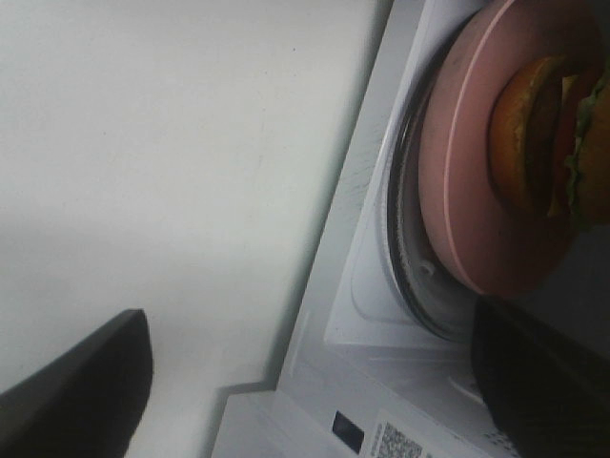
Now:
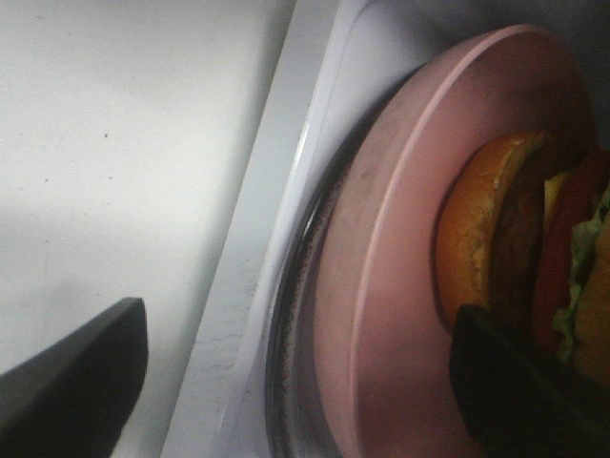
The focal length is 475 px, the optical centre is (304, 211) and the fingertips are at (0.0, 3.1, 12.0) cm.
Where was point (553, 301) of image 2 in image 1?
[564, 151]
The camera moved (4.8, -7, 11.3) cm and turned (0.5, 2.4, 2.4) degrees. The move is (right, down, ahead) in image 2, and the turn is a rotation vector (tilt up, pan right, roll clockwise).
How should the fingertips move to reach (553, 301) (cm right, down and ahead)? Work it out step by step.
Match in image 1: (564, 151)
Lens distortion: small
Without the rotation = (564, 151) rotated by (-0.5, -2.4, -2.4) degrees = (536, 146)
Parallax in y = 146 - 301 = -155 px
Pixels from centre = 146 - 211 = -65 px
Depth = (focal length × move down - pixels from centre × move ahead) / parallax = (475 × (-7) - (-65) × 11.3) / (-155) = (-3325 - (-734.5)) / (-155) = -2590.5 / (-155) = 16.7 cm
Right of the camera ≈ 8.6 cm
Down from the camera ≈ 3.1 cm
From the fingertips = (right, down, depth) - fingertips = (8.6, 3.1, 16.7) - (0.0, 3.1, 12.0) = (8.6, 0.0, 4.7) cm
Between the fingers? no
